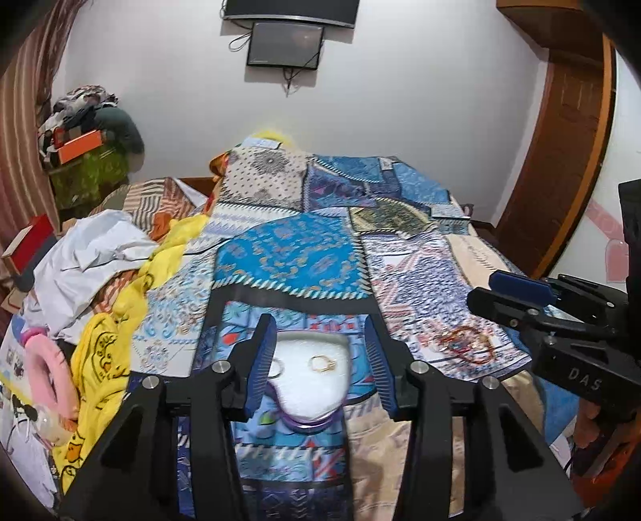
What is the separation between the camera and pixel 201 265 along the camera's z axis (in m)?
0.32

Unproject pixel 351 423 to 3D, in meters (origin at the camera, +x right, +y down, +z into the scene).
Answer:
(0.028, 0.149, 0.186)

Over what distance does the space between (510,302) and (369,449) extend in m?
0.15

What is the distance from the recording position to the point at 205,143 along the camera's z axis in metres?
1.30

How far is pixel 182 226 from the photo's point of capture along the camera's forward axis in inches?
20.81

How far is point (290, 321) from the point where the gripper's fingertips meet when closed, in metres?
0.16

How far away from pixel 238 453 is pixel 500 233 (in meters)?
2.52

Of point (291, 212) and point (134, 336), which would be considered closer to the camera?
point (134, 336)

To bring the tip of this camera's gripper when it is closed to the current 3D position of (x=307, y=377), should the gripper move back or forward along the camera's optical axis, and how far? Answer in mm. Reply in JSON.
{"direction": "forward", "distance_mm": 74}

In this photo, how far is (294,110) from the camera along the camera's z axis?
4.165 ft

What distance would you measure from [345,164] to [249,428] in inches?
32.40

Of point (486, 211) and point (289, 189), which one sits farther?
point (486, 211)

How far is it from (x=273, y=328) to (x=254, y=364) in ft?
0.11

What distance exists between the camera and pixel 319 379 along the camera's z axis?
20.2cm

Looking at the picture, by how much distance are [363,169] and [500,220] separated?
1876 mm

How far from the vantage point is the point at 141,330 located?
0.25m

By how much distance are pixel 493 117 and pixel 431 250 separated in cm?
187.0

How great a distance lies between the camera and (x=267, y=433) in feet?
0.56

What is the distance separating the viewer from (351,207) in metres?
0.57

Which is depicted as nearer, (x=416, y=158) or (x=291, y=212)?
(x=291, y=212)

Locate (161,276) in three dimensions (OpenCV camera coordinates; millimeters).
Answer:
(-282, 32, 369)

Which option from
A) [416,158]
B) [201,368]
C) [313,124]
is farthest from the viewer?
[416,158]

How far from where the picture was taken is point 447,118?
136.1 cm

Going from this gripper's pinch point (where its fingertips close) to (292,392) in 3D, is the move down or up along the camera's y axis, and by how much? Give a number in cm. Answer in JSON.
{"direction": "down", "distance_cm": 8.1}

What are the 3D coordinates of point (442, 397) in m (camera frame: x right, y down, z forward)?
(0.038, 0.043, 0.061)

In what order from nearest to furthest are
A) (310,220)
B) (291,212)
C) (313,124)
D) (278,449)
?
(278,449)
(310,220)
(291,212)
(313,124)

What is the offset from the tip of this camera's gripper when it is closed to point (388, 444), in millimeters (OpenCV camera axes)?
(53, 112, 17)
